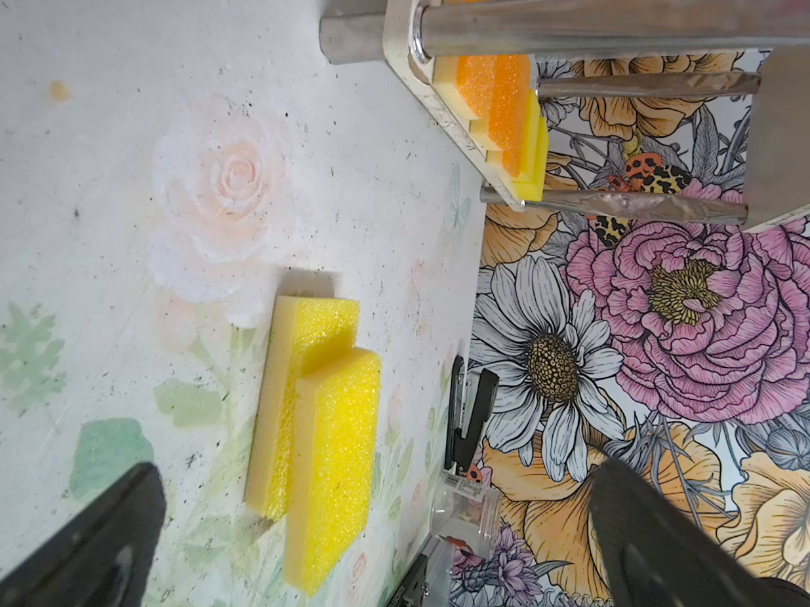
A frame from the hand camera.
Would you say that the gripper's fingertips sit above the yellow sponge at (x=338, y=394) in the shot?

No.

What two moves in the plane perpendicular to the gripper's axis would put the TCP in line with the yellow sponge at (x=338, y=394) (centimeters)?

2.6 centimeters to the left, 9.9 centimeters down.

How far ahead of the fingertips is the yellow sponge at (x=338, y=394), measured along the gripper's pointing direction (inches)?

Around 4.9 inches.

